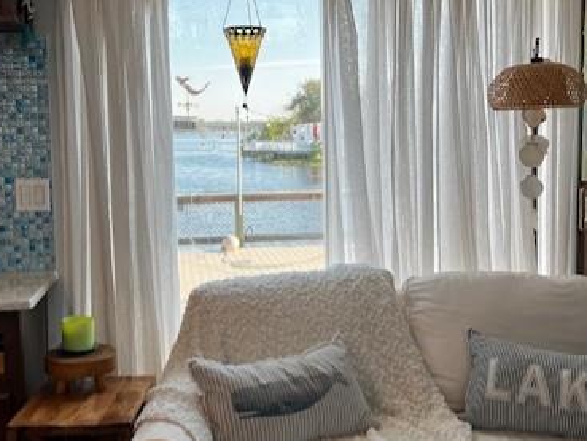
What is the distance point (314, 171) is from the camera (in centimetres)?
277

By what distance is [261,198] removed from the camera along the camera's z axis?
2766 mm

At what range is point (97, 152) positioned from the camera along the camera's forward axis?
245 centimetres

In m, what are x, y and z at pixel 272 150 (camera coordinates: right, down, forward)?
(-0.08, -0.28, 2.75)

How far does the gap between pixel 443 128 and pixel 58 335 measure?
5.36 ft

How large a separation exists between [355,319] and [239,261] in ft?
2.11

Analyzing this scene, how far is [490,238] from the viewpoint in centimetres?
269

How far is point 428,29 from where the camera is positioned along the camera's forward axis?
255cm

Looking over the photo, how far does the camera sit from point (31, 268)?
2.57 m

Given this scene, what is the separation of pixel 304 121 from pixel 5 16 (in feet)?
3.74

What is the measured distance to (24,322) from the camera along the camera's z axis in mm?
2184

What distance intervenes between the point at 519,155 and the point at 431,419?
3.16 ft

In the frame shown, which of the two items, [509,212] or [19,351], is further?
[509,212]

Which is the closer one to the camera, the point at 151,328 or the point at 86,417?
the point at 86,417

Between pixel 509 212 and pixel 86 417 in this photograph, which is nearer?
pixel 86 417

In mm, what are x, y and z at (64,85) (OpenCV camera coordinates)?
(-813, -480, 2453)

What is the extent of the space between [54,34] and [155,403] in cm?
137

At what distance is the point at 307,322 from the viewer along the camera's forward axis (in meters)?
2.29

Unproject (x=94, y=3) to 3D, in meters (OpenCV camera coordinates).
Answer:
(-0.69, -0.75, 2.40)

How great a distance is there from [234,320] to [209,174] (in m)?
0.69

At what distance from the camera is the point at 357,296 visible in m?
2.34
